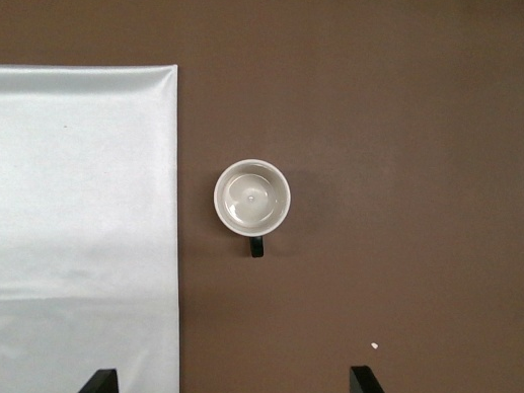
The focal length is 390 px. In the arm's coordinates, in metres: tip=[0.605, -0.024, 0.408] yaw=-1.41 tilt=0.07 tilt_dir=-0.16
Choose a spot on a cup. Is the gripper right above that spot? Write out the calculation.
Cup: pixel (252, 190)
Going straight down, the gripper lands at: (244, 258)
Gap right in the picture ~ 0.013 m
Gap up in the picture ~ 0.099 m
Picture right, in the arm's axes = (cos(yaw), sin(yaw)) = (cos(-1.41), sin(-1.41)) = (0.160, -0.987)
Picture up, in the arm's axes = (-sin(yaw), cos(yaw)) = (0.987, 0.160)
Move = gap right * picture right + gap up * picture up = 0.013 * (0.160, -0.987) + 0.099 * (0.987, 0.160) = (0.100, 0.003) m
Goal = tip + move = (0.605, -0.024) + (0.100, 0.003) = (0.705, -0.021) m
Distance to move = sqrt(0.100**2 + 0.003**2) = 0.100 m
Lined up (within 0.02 m)? 0.100 >= 0.02, so no
